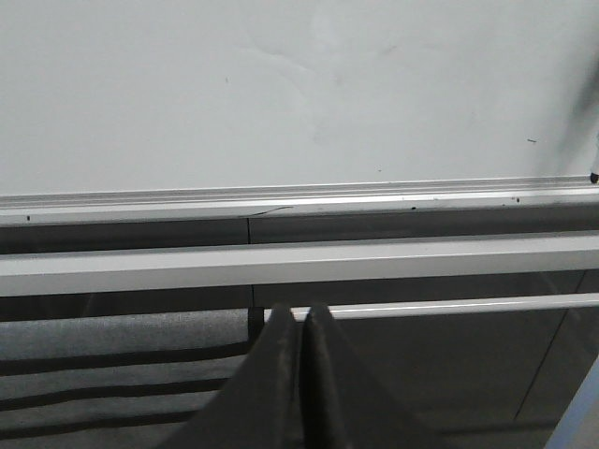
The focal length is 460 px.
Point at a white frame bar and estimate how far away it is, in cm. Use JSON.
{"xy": [299, 263], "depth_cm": 30.2}
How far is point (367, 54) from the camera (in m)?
0.23
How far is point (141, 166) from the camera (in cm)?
25.9
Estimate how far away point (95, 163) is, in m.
0.26
